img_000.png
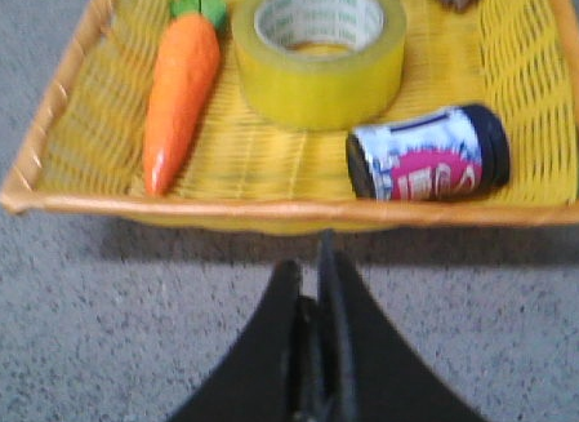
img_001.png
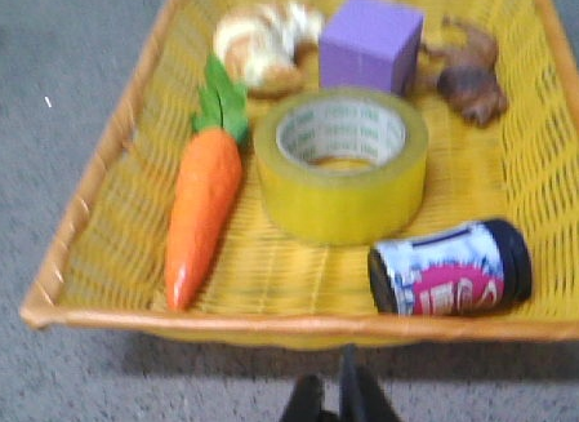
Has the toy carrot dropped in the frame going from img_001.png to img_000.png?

no

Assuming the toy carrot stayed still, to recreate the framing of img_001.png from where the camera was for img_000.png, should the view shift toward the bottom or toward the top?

toward the top

